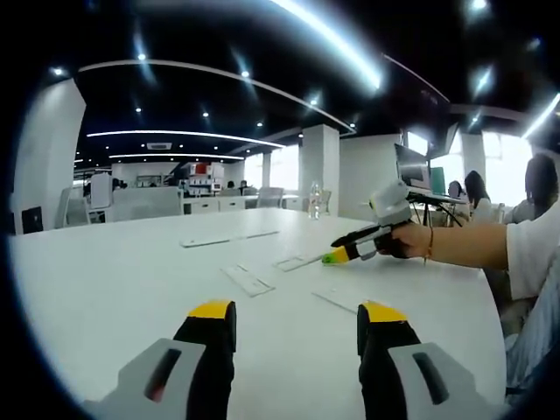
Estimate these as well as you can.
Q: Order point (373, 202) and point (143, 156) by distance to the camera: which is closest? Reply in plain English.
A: Point (373, 202) is the nearer one.
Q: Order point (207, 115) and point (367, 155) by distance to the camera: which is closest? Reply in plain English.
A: Point (207, 115) is the nearer one.
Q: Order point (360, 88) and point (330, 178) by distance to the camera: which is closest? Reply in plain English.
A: Point (360, 88) is the nearer one.
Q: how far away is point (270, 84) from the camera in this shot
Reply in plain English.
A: Close to 2.59 m.
